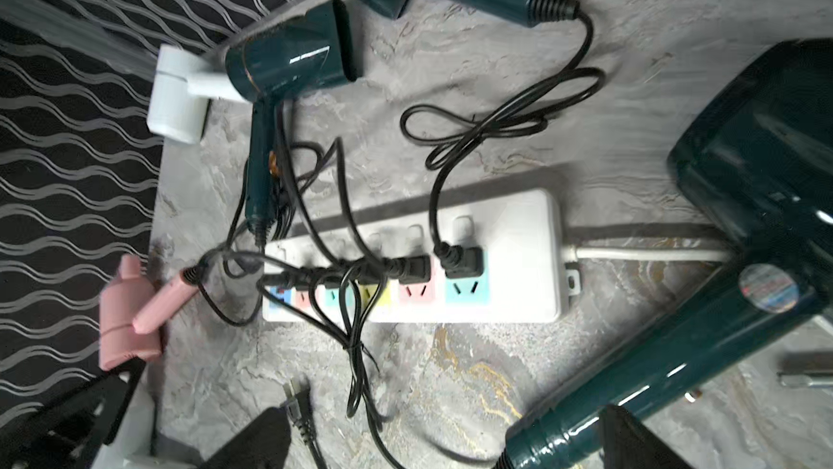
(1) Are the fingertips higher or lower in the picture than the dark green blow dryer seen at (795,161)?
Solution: lower
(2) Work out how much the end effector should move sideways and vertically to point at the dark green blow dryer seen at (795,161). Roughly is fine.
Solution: right 131 mm, up 58 mm
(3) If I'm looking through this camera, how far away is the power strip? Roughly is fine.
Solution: 201 mm
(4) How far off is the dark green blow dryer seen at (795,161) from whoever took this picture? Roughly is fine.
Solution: 125 mm
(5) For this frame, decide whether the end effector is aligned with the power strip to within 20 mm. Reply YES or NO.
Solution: NO
